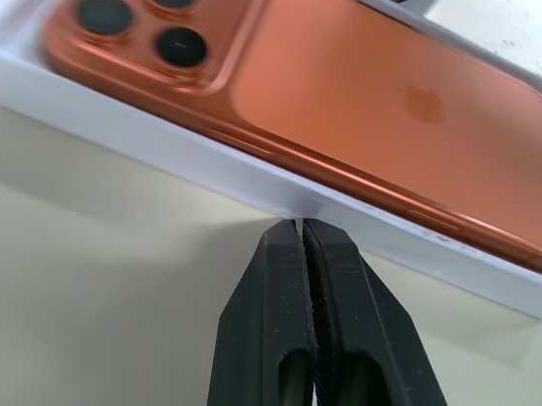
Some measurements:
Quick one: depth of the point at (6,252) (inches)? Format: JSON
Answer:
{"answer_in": 3.3}
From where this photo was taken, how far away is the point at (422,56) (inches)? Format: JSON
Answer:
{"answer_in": 5.0}
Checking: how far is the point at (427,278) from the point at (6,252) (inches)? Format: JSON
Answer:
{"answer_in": 4.3}
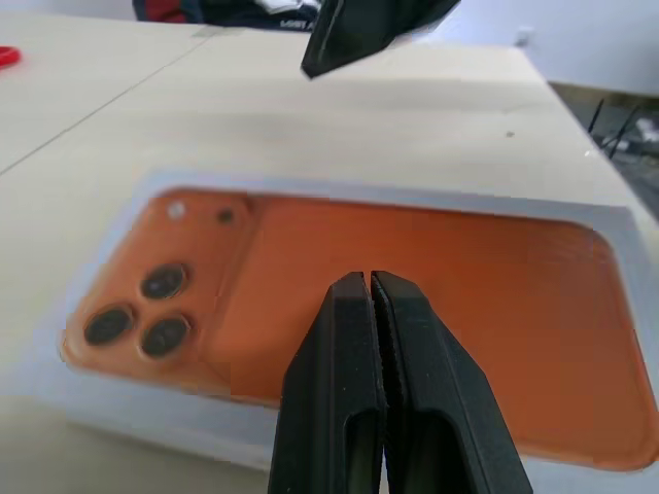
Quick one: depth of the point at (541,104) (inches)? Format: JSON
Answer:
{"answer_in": 14.6}
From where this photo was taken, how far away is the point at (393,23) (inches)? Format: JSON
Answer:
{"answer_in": 4.7}
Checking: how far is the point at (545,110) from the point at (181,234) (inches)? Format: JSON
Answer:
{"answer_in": 13.9}
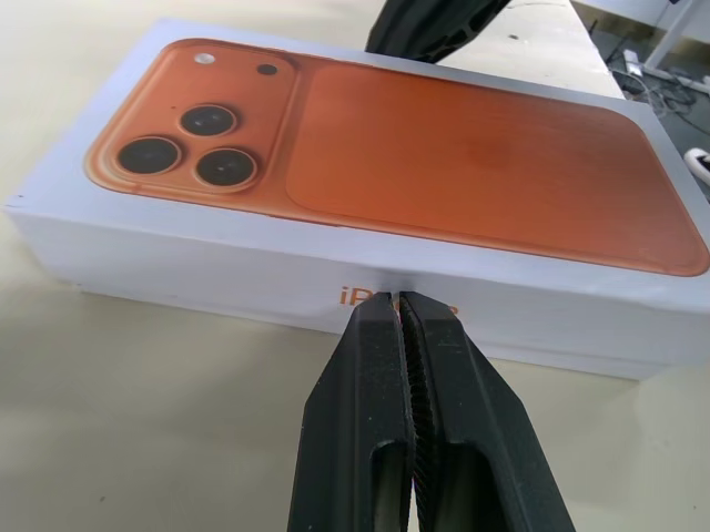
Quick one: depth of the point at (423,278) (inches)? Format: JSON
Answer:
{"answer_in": 3.8}
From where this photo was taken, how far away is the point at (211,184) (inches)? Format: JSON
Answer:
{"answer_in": 4.1}
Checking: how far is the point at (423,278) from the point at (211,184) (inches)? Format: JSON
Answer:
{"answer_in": 2.1}
